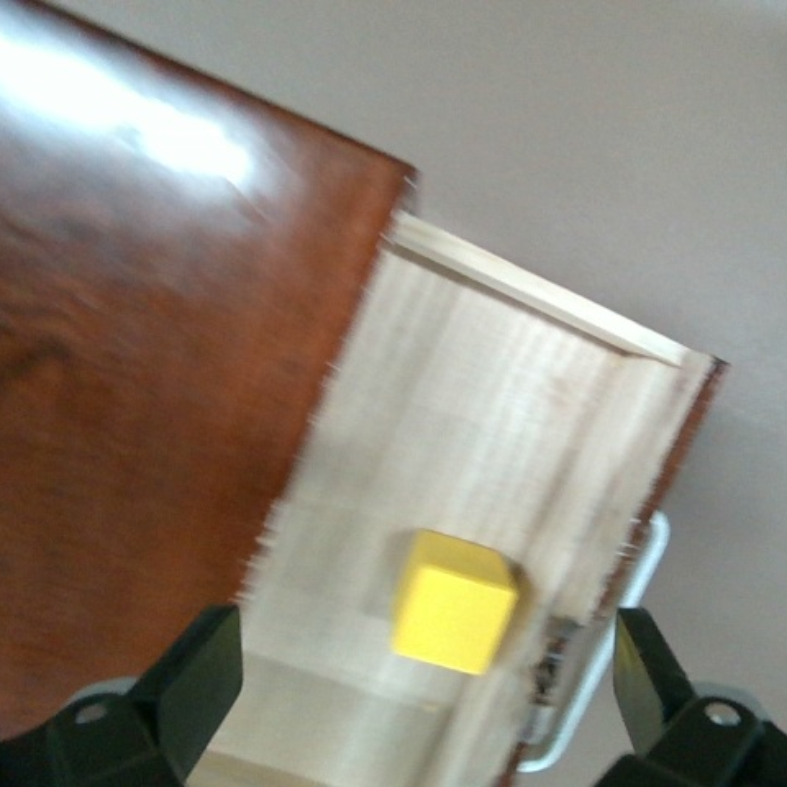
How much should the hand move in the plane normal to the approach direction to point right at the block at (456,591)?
0.2 in to the right / 1.6 in down.

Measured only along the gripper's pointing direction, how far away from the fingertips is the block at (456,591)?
~5.5 in.

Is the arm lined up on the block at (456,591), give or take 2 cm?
No.

